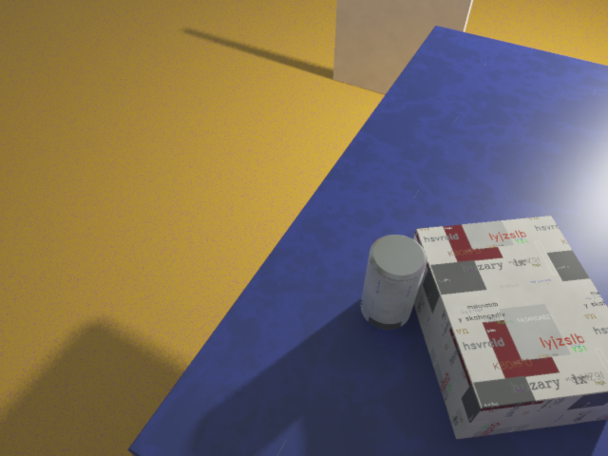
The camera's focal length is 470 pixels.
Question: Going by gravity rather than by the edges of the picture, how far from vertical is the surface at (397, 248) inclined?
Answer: 90°.

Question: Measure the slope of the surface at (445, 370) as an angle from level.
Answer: 90°.

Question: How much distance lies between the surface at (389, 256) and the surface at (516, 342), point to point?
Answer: 15.9 centimetres.

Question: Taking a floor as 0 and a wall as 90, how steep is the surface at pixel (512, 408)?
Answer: 89°.

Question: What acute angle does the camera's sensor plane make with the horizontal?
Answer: 40°.

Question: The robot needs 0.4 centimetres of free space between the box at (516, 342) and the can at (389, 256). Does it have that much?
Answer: Yes.

